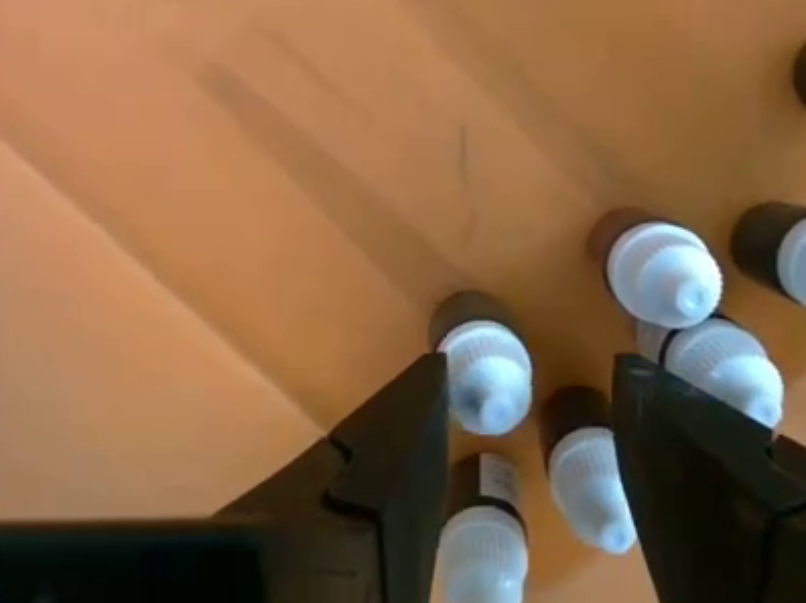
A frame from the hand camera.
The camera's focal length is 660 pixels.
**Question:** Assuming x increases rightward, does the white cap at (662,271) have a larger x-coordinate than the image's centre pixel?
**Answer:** yes

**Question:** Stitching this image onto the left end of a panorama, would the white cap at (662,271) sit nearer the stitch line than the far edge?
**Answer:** yes

